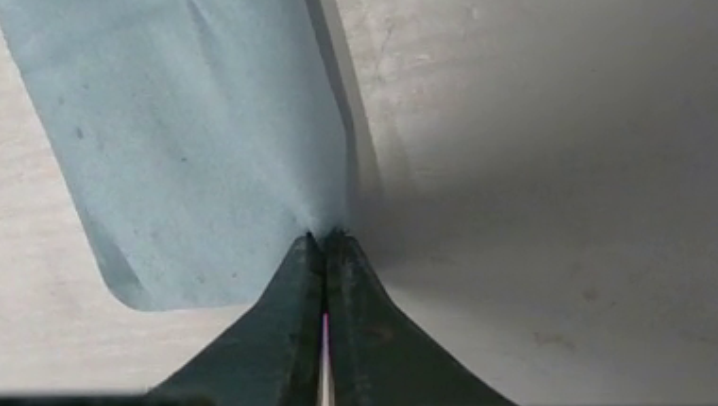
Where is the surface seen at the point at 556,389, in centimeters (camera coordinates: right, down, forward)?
(3.6, 3.4, 15.1)

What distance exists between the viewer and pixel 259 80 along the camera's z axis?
0.145 m

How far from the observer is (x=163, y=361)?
18.4 centimetres

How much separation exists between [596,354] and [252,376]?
81 millimetres

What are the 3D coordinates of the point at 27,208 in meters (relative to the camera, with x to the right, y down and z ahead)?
(-0.075, 0.001, 0.181)

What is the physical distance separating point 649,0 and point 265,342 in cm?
7.4

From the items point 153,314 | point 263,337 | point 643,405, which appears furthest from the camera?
point 153,314

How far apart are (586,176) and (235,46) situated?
0.065 m

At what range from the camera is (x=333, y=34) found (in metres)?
0.138

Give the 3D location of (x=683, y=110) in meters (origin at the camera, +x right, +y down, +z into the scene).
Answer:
(0.049, -0.014, 0.123)

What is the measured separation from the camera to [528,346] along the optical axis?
149 millimetres

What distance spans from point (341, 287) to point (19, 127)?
95mm

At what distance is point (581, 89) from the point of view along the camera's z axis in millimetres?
128

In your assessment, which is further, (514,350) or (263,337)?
(514,350)

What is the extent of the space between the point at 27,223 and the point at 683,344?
0.451 feet

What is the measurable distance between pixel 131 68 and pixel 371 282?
6.9 centimetres

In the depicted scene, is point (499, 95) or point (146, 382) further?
point (146, 382)

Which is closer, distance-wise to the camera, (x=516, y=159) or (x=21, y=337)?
(x=516, y=159)

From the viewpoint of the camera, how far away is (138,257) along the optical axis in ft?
0.569

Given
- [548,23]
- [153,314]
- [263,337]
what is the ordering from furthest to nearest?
[153,314] → [548,23] → [263,337]

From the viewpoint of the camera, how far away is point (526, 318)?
0.483 feet

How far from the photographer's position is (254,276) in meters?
0.164

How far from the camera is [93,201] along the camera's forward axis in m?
0.172
